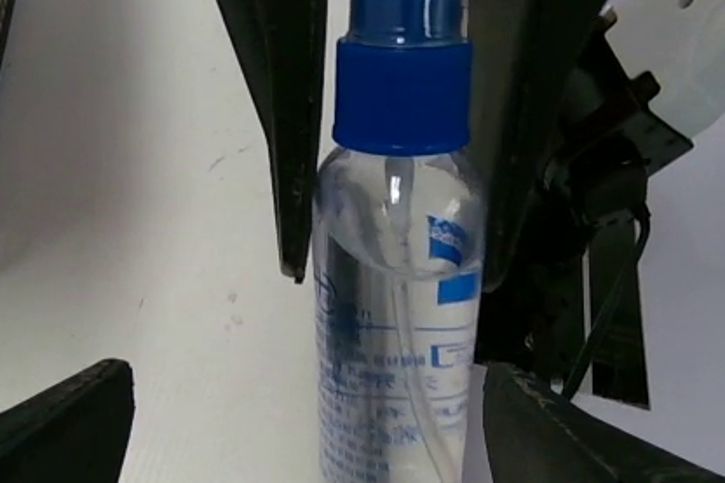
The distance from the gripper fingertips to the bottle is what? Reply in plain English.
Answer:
The separation between the fingertips and the bottle measures 4.5 cm.
